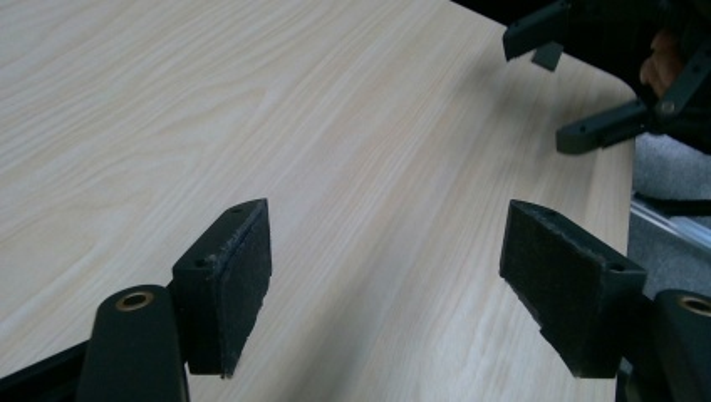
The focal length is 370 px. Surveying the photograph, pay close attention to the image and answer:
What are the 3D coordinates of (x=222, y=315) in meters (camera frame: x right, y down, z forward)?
(-0.025, 0.022, 0.068)

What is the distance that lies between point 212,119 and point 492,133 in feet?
0.59

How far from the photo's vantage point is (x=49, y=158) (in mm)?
177

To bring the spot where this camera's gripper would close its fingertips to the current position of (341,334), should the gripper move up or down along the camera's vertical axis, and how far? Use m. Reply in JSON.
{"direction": "down", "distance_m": 0.049}

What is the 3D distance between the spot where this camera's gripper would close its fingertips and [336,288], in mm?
65

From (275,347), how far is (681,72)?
0.23 meters

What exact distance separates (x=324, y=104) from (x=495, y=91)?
0.14 meters

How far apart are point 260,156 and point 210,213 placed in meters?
0.04

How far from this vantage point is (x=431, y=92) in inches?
10.28

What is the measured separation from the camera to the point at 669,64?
205mm

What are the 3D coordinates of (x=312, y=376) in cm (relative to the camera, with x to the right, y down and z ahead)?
(-1.7, 6.9, 14.4)

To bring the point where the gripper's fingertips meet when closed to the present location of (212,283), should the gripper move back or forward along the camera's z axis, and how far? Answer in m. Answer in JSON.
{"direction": "back", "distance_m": 0.047}

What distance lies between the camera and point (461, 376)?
155mm

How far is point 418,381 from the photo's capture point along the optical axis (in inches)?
5.91

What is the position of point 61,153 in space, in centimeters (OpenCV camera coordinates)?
(-14.7, -2.4, 18.0)

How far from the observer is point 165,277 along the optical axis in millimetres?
155

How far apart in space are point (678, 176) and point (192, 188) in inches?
60.82

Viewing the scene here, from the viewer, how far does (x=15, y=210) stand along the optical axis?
6.28 inches

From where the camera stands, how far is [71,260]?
0.15 m

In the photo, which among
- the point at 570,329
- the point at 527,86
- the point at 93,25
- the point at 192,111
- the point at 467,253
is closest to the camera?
the point at 570,329

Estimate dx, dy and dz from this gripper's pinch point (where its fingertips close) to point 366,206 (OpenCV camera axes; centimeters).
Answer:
(-0.4, -0.4, 8.1)

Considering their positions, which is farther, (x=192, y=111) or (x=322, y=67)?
(x=322, y=67)

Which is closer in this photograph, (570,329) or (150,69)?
(570,329)

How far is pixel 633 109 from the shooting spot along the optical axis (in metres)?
0.19

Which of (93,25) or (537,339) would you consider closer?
(537,339)

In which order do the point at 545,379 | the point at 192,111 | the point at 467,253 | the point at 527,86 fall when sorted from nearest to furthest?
the point at 545,379, the point at 467,253, the point at 192,111, the point at 527,86

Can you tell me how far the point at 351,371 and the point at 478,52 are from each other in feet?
0.88
